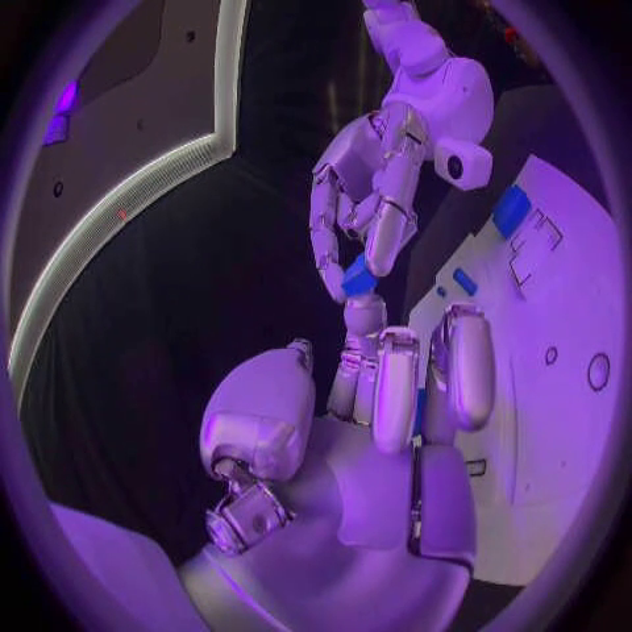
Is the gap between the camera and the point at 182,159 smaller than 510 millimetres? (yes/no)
no
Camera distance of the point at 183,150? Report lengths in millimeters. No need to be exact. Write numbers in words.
eight hundred eighty-two millimetres
